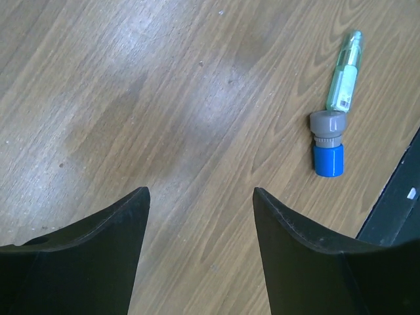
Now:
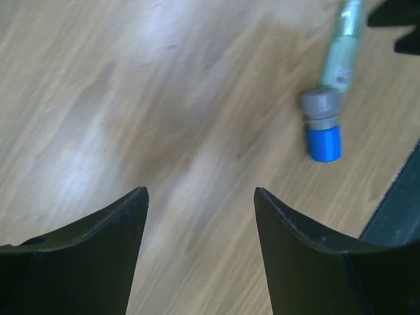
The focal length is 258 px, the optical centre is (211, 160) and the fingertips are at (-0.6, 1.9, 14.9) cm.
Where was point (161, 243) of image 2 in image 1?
[177, 253]
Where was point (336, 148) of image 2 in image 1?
[339, 165]
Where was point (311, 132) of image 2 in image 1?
[316, 149]
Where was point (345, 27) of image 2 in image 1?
[348, 57]
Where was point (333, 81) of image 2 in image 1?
[338, 104]
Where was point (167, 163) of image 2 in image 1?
[189, 174]
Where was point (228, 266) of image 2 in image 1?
[238, 276]
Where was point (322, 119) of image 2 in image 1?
[326, 138]
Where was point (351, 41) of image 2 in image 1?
[353, 69]
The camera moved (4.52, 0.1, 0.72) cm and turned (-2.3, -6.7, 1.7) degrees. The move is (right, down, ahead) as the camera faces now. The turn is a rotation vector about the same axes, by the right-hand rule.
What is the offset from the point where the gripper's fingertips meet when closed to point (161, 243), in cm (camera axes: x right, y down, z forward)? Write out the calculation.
In image 1: (177, 253)
Lens distortion: small
With the camera's turn undone = (177, 253) rotated by (2.3, 6.7, -1.7) degrees = (210, 241)
Shift in x = 210 − 161 = 49 px
Pixels from centre = 210 − 211 = -1 px
Depth = (focal length × move right − pixels from centre × move ahead) / shift = (258 × 4.52 − (-1) × 0.72) / 49 = (1166.16 − (-0.72)) / 49 = 1166.88 / 49 = 23.8 cm
Right of the camera = (x − centre x) × depth / focal length = (161 − 211) × 23.8 / 258 = -4.6 cm
Down from the camera = (y − centre y) × depth / focal length = (243 − 160) × 23.8 / 258 = 7.7 cm
From the fingertips = (right, down, depth) − fingertips = (-4.6, 7.7, 23.8) − (-0.6, 1.9, 14.9) = (-4.0, 5.8, 8.9) cm
Is that point where the fingertips would close? no
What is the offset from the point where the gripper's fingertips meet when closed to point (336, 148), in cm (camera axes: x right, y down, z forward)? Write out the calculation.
In image 1: (339, 165)
Lens distortion: small
With the camera's turn undone = (339, 165) rotated by (2.3, 6.7, -1.7) degrees = (379, 150)
Shift in x = 379 − 336 = 43 px
Pixels from centre = 379 − 211 = 168 px
Depth = (focal length × move right − pixels from centre × move ahead) / shift = (258 × 4.52 − 168 × 0.72) / 43 = (1166.16 − 120.96) / 43 = 1045.2 / 43 = 24.3 cm
Right of the camera = (x − centre x) × depth / focal length = (336 − 211) × 24.3 / 258 = 11.8 cm
Down from the camera = (y − centre y) × depth / focal length = (148 − 160) × 24.3 / 258 = -1.1 cm
From the fingertips = (right, down, depth) − fingertips = (11.8, -1.1, 24.3) − (-0.6, 1.9, 14.9) = (12.4, -3.0, 9.4) cm
Is that point where the fingertips would close? no
